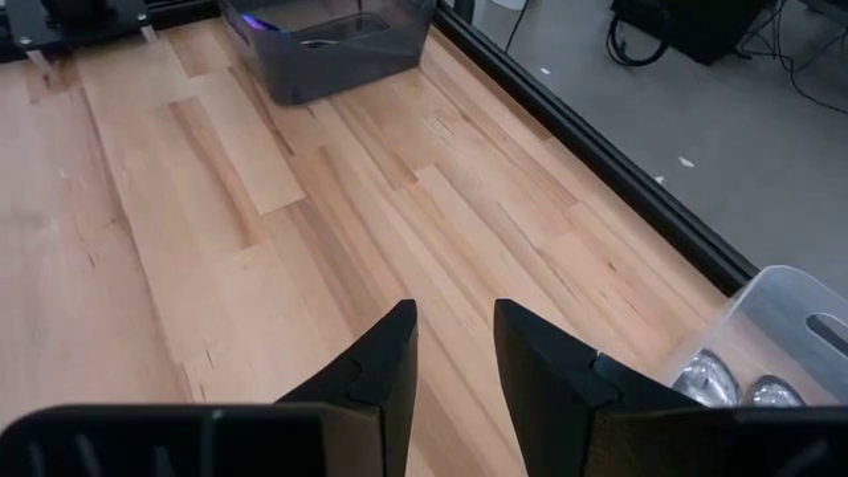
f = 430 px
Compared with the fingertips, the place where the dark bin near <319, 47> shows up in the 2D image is higher.
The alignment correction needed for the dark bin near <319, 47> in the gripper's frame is 11.0 cm to the left and 8.7 cm up.
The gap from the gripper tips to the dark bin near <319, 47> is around 38.7 cm.
